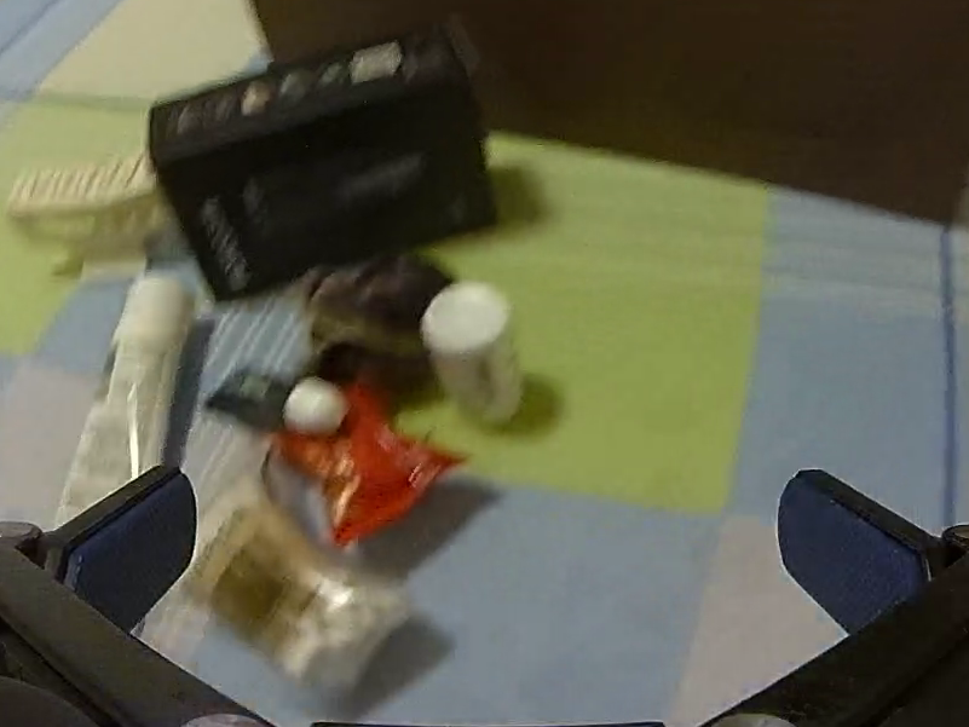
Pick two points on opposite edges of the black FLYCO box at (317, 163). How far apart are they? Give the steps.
Physical span ≈ 12.0 cm
Endpoints: (172, 205), (479, 118)
Span in the image = sqrt((479 - 172)^2 + (205 - 118)^2) = 319 px
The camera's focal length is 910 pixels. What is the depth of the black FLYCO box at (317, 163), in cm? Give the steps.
Distance from the camera = focal length * physical span / span in the image = 910 * 12.0 / 319 = 34.2 cm
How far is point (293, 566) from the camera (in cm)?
25.1
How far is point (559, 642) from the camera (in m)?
0.250
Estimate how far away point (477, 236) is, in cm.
37.1
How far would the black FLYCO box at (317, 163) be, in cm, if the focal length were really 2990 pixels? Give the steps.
Distance from the camera = focal length * physical span / span in the image = 2990 * 12.0 / 319 = 112.5 cm
